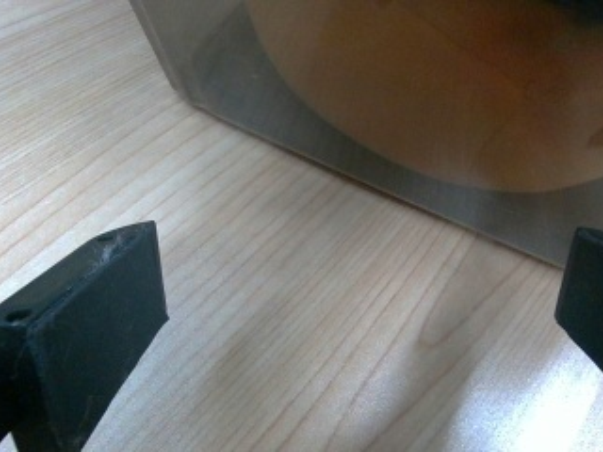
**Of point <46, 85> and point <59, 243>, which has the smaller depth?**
point <59, 243>

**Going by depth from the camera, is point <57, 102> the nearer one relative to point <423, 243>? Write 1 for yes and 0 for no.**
0

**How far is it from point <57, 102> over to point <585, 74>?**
6.9 inches

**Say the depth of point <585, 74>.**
2.6 inches

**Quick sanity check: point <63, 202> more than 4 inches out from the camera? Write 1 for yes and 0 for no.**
1

